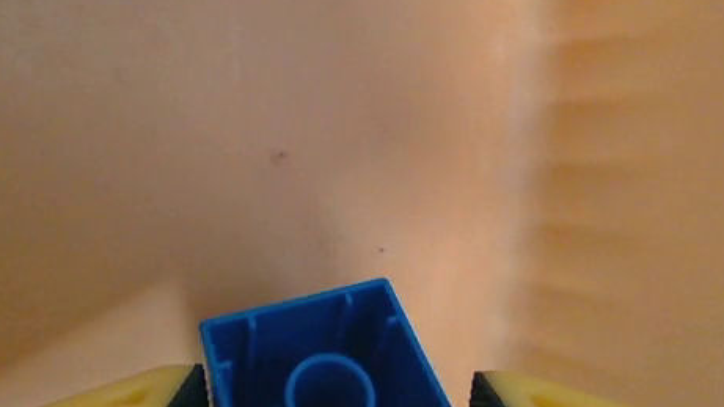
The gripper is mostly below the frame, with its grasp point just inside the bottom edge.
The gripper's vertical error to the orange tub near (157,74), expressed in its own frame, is 3.9 cm up.
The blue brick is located 0.8 cm from the end effector's fingertips.
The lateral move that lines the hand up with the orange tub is 3.3 cm to the left.
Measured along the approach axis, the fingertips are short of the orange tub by 3.9 cm.
